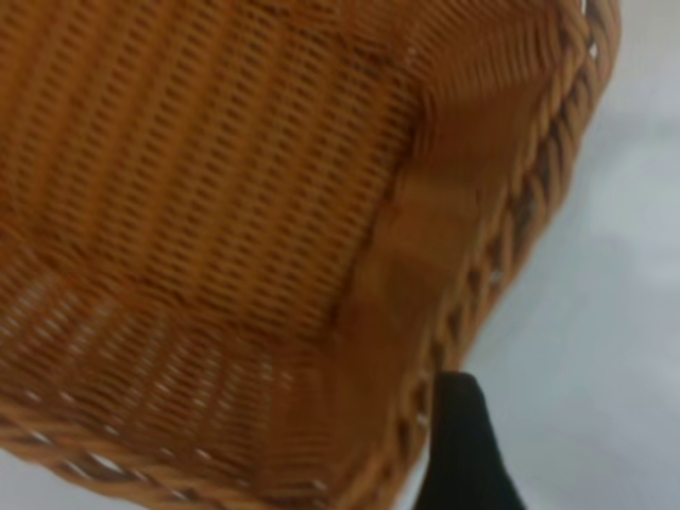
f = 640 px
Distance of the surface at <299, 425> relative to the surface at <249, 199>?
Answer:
Approximately 3.7 inches.
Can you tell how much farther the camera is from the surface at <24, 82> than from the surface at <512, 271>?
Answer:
Approximately 3.2 inches.
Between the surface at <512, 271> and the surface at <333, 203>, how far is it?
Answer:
Approximately 4.0 inches.
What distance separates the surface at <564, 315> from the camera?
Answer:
Approximately 10.8 inches.
